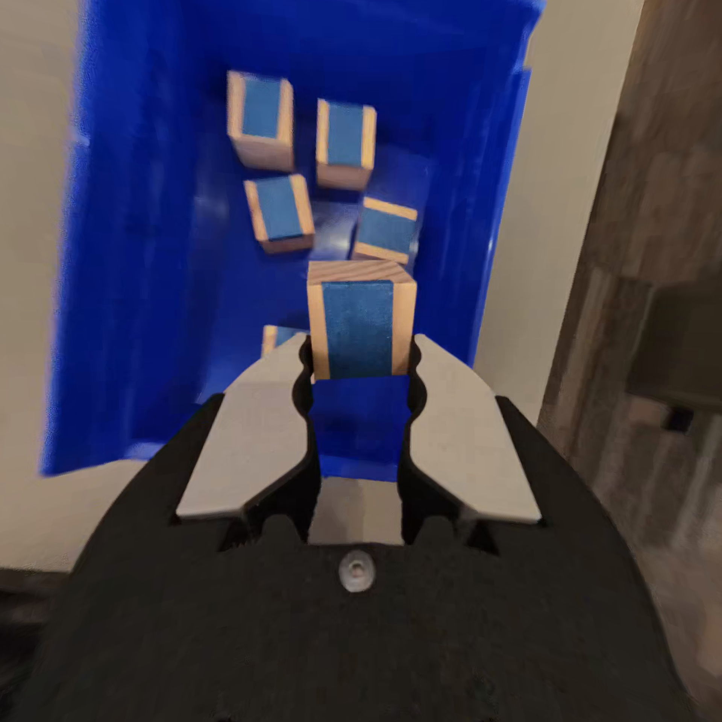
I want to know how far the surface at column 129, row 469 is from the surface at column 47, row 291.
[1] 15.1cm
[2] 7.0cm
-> [1]
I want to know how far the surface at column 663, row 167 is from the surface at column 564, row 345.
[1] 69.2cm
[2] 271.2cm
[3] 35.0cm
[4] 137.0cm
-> [1]
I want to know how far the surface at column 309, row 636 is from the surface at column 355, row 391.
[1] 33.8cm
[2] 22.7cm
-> [2]
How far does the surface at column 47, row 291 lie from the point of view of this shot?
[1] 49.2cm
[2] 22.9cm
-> [2]
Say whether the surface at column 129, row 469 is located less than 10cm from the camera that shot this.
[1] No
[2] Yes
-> [1]
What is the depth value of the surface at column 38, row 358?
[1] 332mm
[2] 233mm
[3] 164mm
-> [2]
